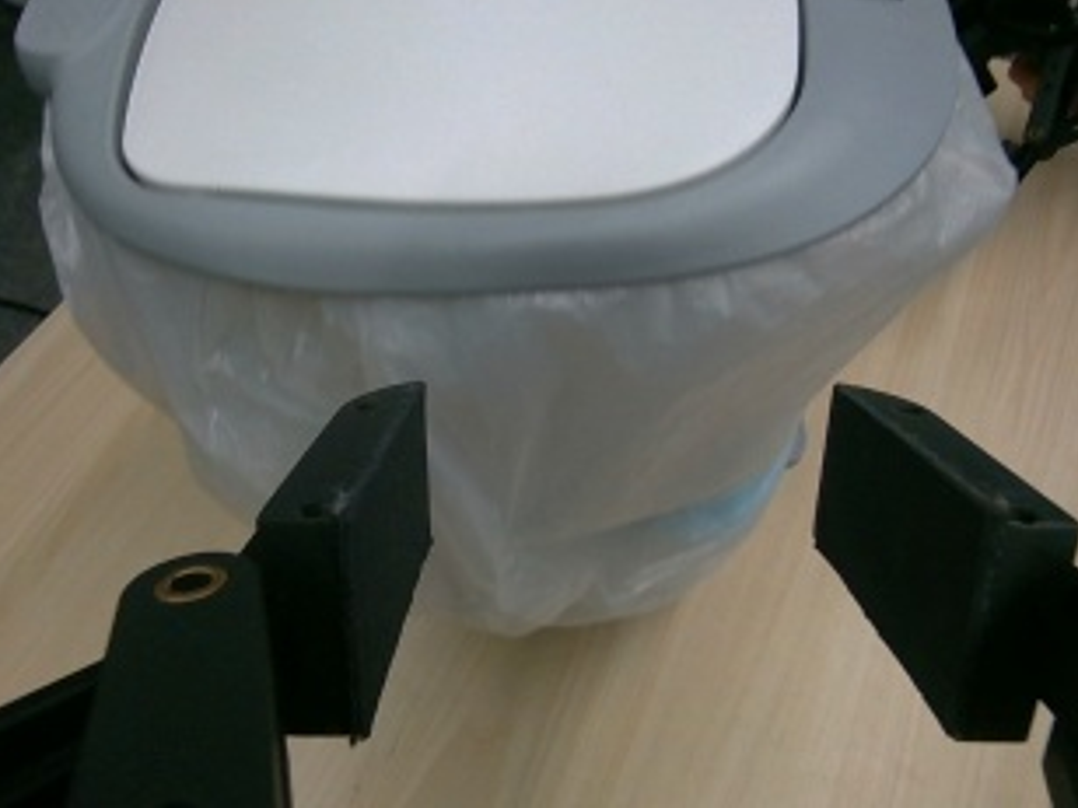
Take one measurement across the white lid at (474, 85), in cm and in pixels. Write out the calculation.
True size ≈ 14.3 cm
Opposite edges: (134, 85), (796, 85)
Size in the image = 796 - 134 = 662 px
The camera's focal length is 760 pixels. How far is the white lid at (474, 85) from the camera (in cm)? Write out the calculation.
Depth = focal length * true size / size in the image = 760 * 14.3 / 662 = 16.4 cm
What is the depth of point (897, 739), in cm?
31.7
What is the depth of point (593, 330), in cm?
14.9
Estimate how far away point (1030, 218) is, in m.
0.46
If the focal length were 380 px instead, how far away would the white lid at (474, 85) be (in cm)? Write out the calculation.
Depth = focal length * true size / size in the image = 380 * 14.3 / 662 = 8.2 cm
